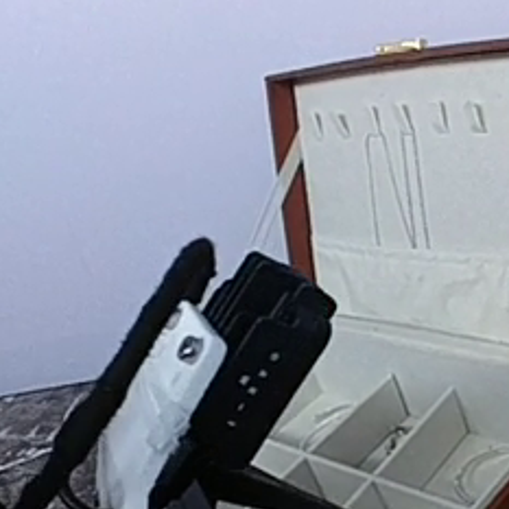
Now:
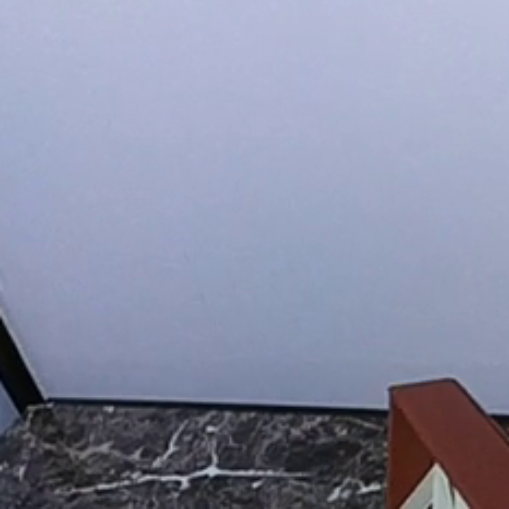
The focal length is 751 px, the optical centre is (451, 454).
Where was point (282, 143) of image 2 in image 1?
[141, 79]
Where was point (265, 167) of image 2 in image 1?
[127, 108]
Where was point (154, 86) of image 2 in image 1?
[14, 46]
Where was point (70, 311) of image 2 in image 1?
out of view
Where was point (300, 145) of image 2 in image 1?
[158, 77]
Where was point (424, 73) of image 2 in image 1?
out of view
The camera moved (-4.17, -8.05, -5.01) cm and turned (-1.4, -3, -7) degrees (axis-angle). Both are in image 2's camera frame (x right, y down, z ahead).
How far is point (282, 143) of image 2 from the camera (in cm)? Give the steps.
In image 1: (141, 79)
Lens distortion: too large to triangulate
Depth by eye: about 54.8 cm
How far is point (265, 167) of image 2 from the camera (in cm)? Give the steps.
In image 1: (127, 108)
Lens distortion: too large to triangulate
Depth by eye: about 56.7 cm
